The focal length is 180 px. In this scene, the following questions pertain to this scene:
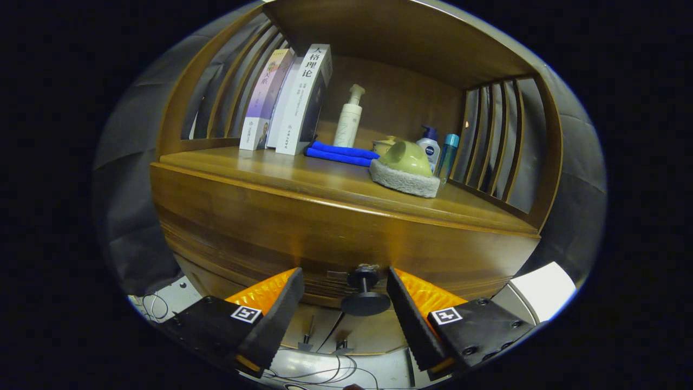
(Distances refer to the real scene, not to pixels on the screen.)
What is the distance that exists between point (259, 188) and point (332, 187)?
2.12 inches

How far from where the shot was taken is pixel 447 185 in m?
0.360

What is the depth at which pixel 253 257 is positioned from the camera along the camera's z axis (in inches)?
5.21

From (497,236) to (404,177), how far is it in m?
0.128

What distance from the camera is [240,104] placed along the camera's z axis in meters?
0.230

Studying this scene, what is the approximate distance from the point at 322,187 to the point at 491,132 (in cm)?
41.5

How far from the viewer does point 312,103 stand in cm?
26.9

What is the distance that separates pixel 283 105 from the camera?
0.244 m

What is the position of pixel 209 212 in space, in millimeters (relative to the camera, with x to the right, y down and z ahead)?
(-124, 10, 119)

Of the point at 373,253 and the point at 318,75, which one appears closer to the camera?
the point at 373,253

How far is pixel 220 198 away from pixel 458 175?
0.512m

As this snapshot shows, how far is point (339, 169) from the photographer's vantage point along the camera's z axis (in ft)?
0.704

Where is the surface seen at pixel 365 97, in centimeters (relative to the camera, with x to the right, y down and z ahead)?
(3.8, -32.2, 39.9)

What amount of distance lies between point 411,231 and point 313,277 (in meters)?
0.092

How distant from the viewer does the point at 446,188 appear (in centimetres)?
28.9

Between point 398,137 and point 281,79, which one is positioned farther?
point 398,137

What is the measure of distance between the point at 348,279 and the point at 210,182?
14.7 centimetres

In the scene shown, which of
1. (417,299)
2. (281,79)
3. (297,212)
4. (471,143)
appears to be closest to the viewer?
(417,299)

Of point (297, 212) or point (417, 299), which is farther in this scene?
point (297, 212)

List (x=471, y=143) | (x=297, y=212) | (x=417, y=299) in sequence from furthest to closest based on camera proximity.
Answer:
(x=471, y=143) > (x=297, y=212) > (x=417, y=299)

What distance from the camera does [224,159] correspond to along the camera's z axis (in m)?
0.147

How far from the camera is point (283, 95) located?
240 millimetres

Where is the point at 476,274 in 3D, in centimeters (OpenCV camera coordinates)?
(14.5, 9.5, 15.0)
